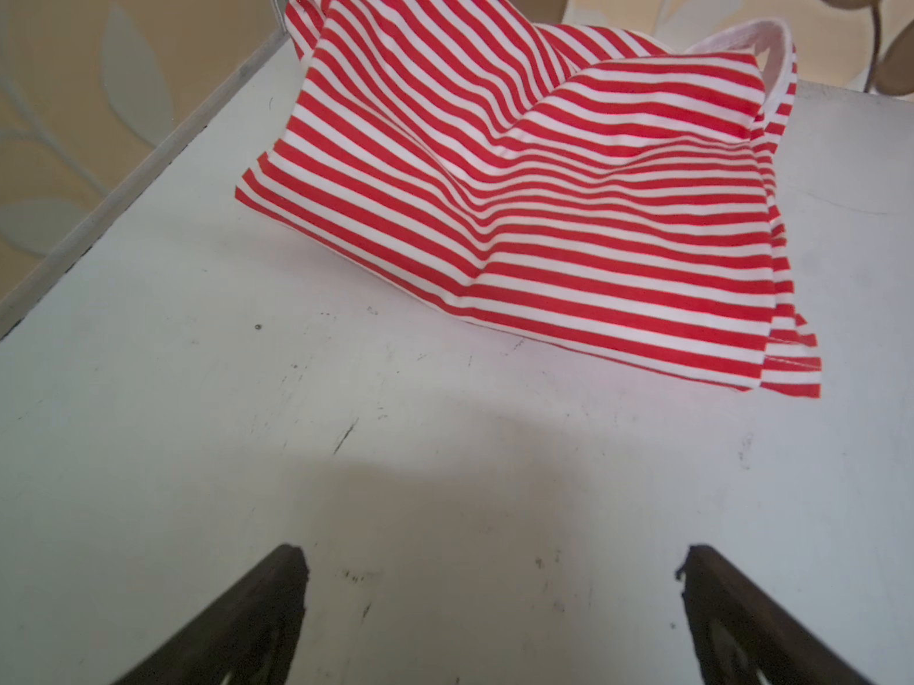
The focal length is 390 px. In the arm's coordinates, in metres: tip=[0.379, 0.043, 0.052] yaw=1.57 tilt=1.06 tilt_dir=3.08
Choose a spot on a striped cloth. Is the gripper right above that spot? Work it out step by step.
Striped cloth: pixel (538, 170)
Going straight down, the gripper lands at: (481, 586)
Error right in the picture ≈ 0.022 m
Error up in the picture ≈ 0.152 m
Picture right, in the arm's axes = (cos(yaw), sin(yaw)) = (cos(1.57), sin(1.57)) = (0.001, 1.000)
Picture up, in the arm's axes = (-sin(yaw), cos(yaw)) = (-1.000, 0.001)
Move = error right × picture right + error up × picture up = 0.022 × (0.001, 1.000) + 0.152 × (-1.000, 0.001) = (-0.152, 0.022) m
New position = tip + move = (0.379, 0.043) + (-0.152, 0.022) = (0.227, 0.065) m
Length of the move = √((-0.152)² + 0.022²) = 0.154 m
Lined up (within 0.02 m)? 0.154 ≥ 0.02, so no
